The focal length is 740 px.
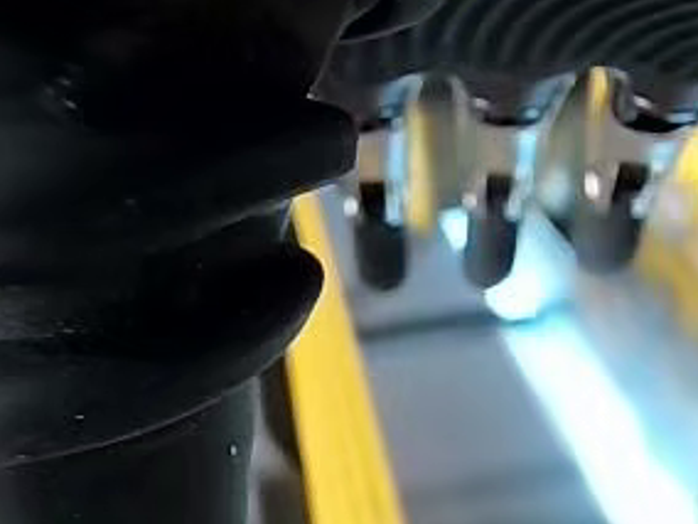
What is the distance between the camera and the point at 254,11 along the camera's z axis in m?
0.063

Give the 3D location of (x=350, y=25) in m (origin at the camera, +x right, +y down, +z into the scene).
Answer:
(0.000, -0.024, 0.081)

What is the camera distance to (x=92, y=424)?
0.203 feet

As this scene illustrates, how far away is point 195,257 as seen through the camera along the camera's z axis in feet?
0.220

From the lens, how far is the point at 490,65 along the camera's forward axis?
112 millimetres

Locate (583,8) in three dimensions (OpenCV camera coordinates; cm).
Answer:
(3.1, -3.3, 10.2)

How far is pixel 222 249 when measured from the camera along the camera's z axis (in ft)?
0.228

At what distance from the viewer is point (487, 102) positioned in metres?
0.150

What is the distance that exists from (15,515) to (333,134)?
4.6cm

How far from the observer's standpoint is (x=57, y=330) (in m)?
0.062

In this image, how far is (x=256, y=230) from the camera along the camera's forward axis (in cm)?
7.4

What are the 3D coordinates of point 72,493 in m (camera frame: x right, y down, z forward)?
(-0.025, 0.021, 0.068)

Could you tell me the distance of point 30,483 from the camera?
0.218 ft
